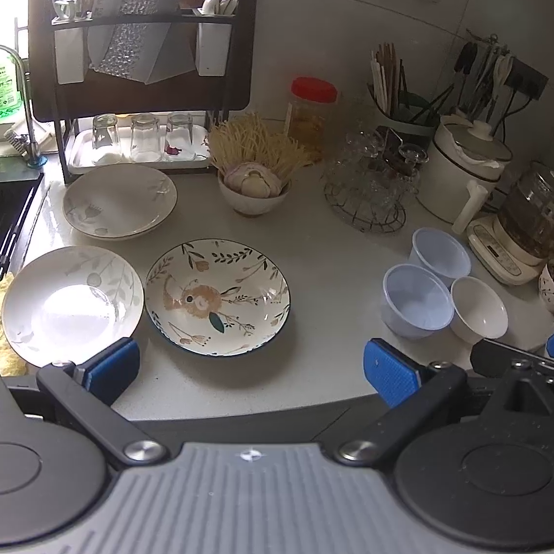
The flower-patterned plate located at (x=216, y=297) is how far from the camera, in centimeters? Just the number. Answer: 47.9
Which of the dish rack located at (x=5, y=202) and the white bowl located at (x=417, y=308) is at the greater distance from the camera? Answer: dish rack
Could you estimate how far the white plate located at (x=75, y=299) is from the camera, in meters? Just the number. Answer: 0.443
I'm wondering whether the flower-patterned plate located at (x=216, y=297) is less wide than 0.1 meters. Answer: no
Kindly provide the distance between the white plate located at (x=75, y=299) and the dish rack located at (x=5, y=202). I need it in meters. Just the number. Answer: 0.347
